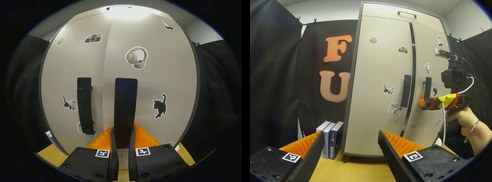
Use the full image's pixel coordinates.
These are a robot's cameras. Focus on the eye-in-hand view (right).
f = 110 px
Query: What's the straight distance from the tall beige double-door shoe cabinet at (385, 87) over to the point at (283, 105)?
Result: 94.7 cm.
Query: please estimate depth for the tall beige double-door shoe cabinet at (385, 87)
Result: 44.9 cm.
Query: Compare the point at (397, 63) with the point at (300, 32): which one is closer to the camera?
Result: The point at (397, 63).
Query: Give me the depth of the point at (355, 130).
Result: 46.2 cm.
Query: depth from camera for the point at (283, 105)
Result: 74.2 cm.
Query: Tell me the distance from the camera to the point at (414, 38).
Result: 44.5 cm.
